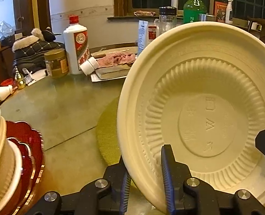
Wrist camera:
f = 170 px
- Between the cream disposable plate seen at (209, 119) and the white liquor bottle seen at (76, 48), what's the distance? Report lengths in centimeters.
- 45.0cm
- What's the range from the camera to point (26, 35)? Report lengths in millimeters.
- 1309mm
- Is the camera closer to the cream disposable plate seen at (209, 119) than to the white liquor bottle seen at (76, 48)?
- Yep
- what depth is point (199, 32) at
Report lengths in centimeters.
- 11.2cm
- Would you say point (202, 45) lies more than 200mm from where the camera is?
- Nope
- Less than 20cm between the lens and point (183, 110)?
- Yep
